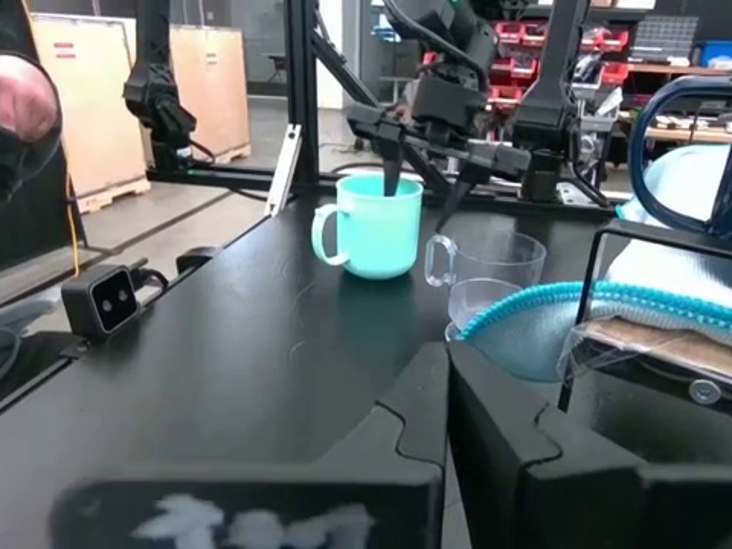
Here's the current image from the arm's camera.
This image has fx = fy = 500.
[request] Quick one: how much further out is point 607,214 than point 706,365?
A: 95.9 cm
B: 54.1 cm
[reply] B
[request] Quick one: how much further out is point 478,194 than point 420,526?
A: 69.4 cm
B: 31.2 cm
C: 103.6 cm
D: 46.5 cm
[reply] A
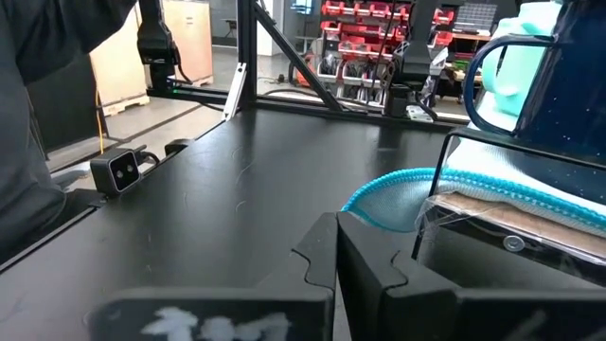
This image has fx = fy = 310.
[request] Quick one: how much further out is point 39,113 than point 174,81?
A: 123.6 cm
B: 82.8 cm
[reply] A
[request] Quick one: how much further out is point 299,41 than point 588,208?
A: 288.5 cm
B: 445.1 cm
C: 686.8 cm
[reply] B
